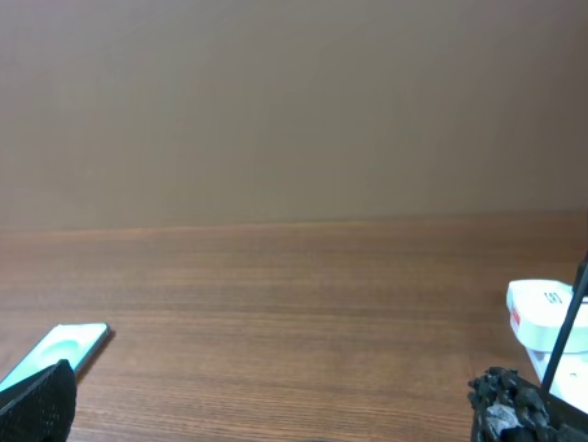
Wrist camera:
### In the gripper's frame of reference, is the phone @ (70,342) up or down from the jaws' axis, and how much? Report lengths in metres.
Move the gripper 0.204 m down.

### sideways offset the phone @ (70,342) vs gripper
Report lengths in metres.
0.210 m left, roughly.

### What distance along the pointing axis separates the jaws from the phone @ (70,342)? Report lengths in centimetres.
Still 26.2 cm.

